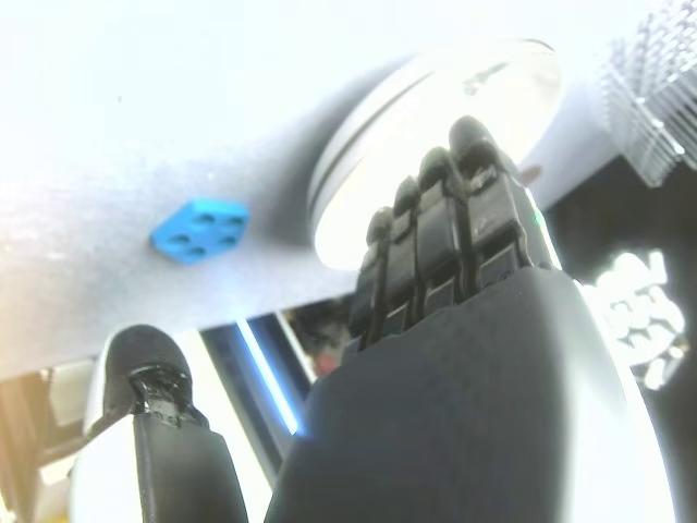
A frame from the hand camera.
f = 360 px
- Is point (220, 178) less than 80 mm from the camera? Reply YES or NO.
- NO
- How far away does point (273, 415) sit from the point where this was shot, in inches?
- Point (273, 415) sits about 20.8 in away.
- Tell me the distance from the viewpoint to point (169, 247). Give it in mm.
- It's 197 mm away.
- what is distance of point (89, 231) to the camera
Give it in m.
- About 0.168 m from the camera.
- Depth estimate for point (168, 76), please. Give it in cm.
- Point (168, 76) sits about 13.4 cm away.
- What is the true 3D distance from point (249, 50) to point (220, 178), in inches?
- approx 2.6 in
